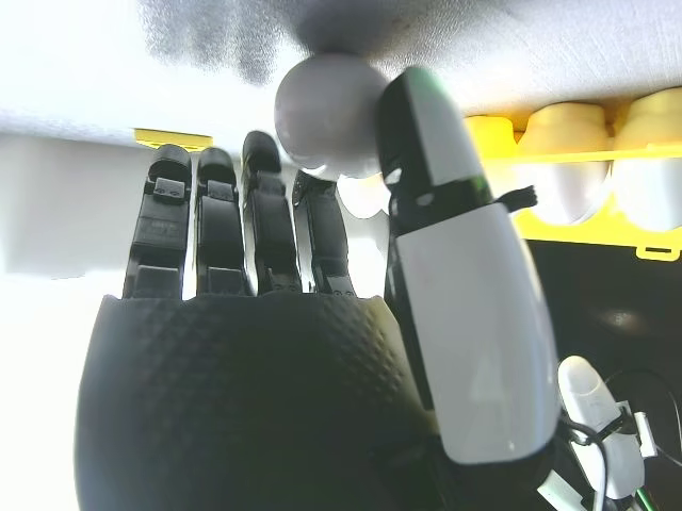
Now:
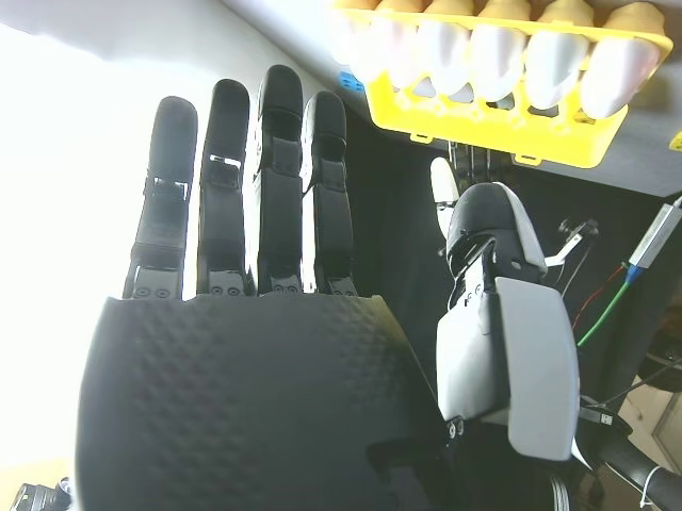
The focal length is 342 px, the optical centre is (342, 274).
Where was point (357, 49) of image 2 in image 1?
[373, 200]
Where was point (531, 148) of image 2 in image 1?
[660, 239]
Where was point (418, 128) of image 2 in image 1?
hidden
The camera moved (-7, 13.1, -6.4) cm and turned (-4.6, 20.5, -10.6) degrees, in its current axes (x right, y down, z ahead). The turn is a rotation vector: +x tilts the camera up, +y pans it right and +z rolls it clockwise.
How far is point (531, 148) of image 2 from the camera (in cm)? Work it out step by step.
In image 1: (660, 239)
Lens distortion: too large to triangulate
Estimated depth ≈ 38.0 cm
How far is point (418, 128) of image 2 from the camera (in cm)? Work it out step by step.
In image 1: hidden, so can't triangulate
Estimated depth ≈ 43.5 cm
